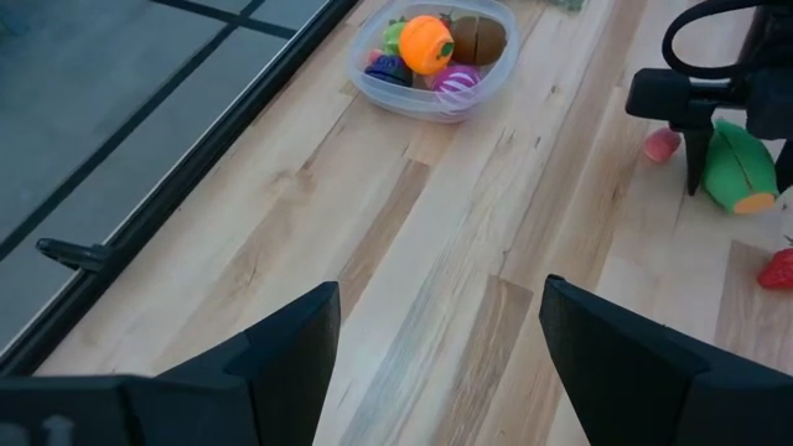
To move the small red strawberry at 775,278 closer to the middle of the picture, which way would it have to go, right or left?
Left
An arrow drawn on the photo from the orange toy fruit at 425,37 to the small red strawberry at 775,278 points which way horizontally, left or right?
Right
